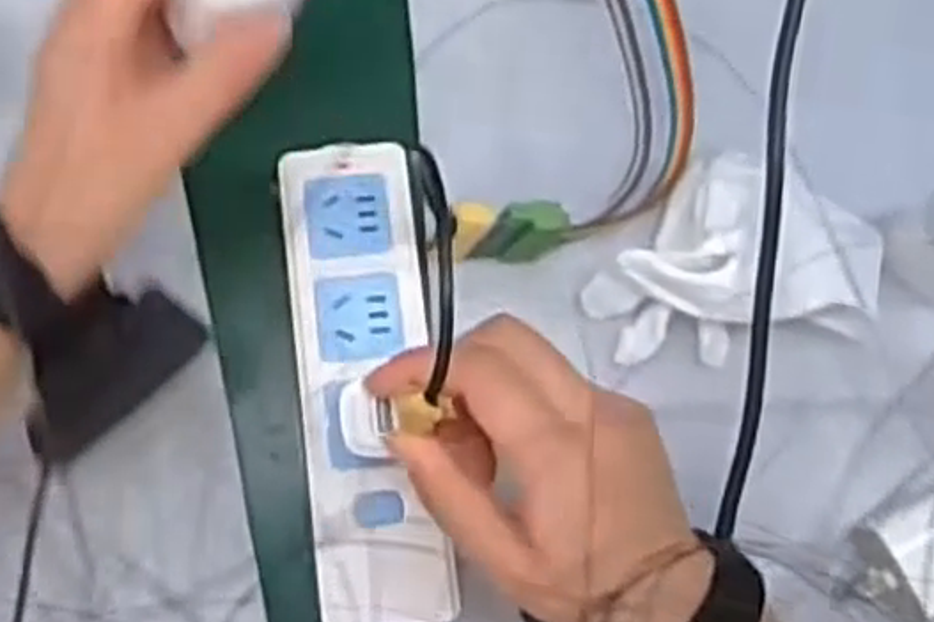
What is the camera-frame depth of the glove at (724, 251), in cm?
48.2
